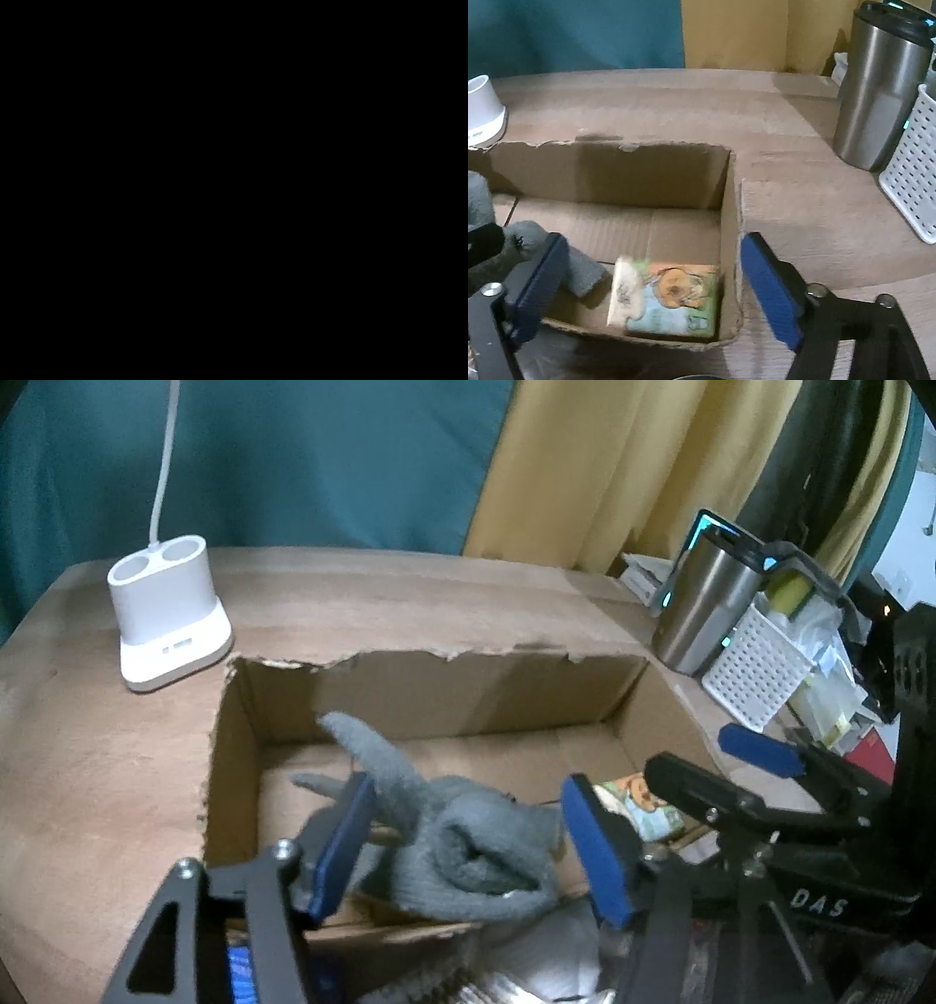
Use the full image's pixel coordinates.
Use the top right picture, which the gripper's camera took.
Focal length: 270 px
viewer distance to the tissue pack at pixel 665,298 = 5.9 inches
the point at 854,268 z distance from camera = 7.6 inches
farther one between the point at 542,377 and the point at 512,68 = the point at 512,68
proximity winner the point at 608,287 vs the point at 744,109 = the point at 608,287
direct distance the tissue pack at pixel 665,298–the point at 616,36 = 15.4 inches
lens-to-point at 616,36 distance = 14.2 inches
